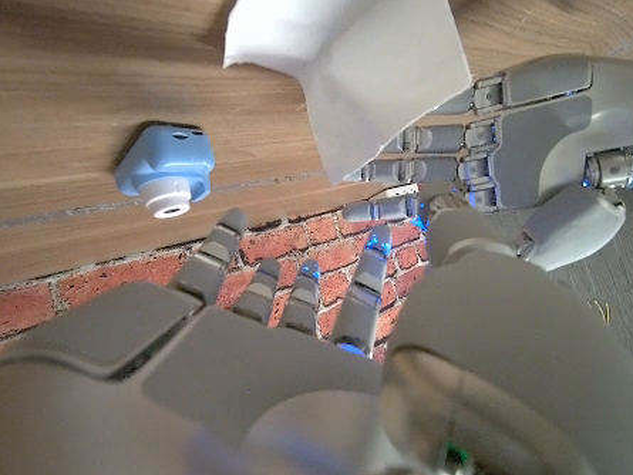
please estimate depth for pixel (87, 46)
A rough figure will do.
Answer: About 15 centimetres.
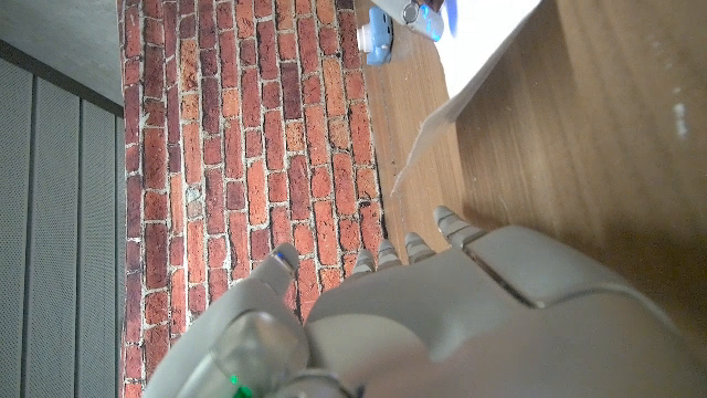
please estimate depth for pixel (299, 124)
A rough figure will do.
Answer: About 78 centimetres.
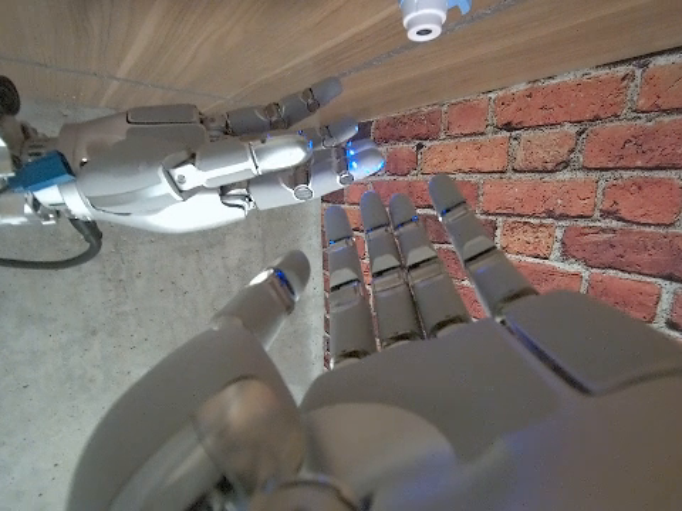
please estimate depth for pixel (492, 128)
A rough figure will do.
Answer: About 58 centimetres.
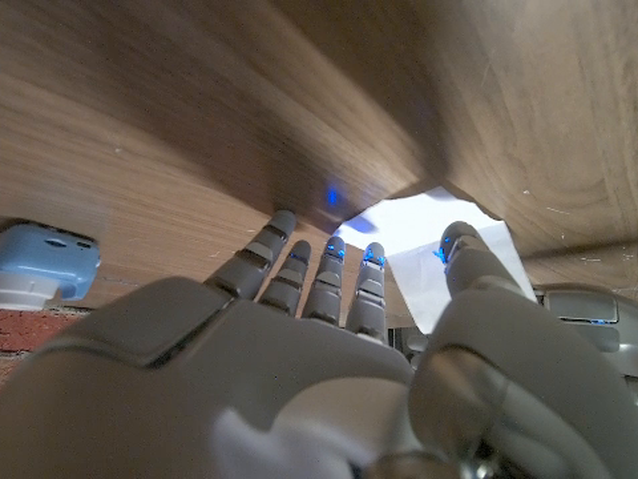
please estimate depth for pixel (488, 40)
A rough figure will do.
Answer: About 8 centimetres.
